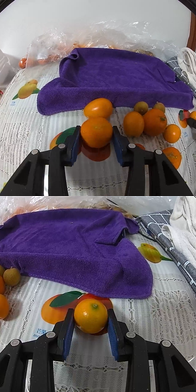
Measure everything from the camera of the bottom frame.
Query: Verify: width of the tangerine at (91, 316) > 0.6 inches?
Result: yes
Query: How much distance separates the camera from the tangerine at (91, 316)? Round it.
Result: 4 inches
